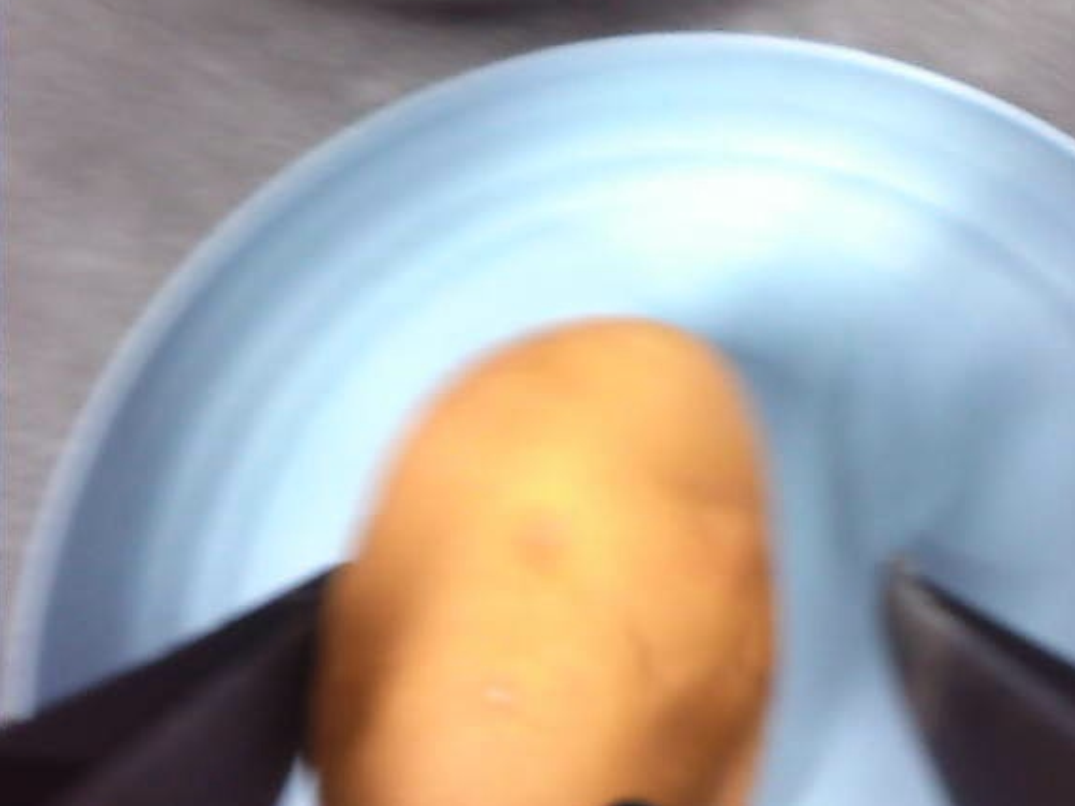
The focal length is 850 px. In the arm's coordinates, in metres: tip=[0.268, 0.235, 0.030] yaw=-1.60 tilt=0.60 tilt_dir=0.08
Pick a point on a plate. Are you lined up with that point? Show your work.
Plate: pixel (956, 311)
Going straight down, the gripper lands at: (616, 585)
Offset right in the image ≈ 0.058 m
Offset up in the image ≈ 0.048 m
Image right, in the arm's axes = (cos(yaw), sin(yaw)) = (cos(-1.60), sin(-1.60)) = (-0.029, -1.000)
Image up, in the arm's axes = (-sin(yaw), cos(yaw)) = (1.000, -0.029)
Move = offset right × image right + offset up × image up = 0.058 × (-0.029, -1.000) + 0.048 × (1.000, -0.029) = (0.046, -0.059) m
Target = tip + move = (0.268, 0.235) + (0.046, -0.059) = (0.314, 0.176) m
Length of the move = √(0.046² + (-0.059)²) = 0.075 m
Lined up (within 0.02 m)? 0.075 ≥ 0.02, so no
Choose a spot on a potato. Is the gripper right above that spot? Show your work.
Potato: pixel (549, 636)
Going straight down, the gripper lands at: (616, 585)
Offset right in the image ≈ -0.004 m
Offset up in the image ≈ -0.007 m
Image right, in the arm's axes = (cos(yaw), sin(yaw)) = (cos(-1.60), sin(-1.60)) = (-0.029, -1.000)
Image up, in the arm's axes = (-sin(yaw), cos(yaw)) = (1.000, -0.029)
Move = offset right × image right + offset up × image up = -0.004 × (-0.029, -1.000) + (-0.007) × (1.000, -0.029) = (-0.007, 0.004) m
Target = tip + move = (0.268, 0.235) + (-0.007, 0.004) = (0.261, 0.239) m
Length of the move = √((-0.007)² + 0.004²) = 0.008 m
Lined up (within 0.02 m)? 0.008 < 0.02, so yes
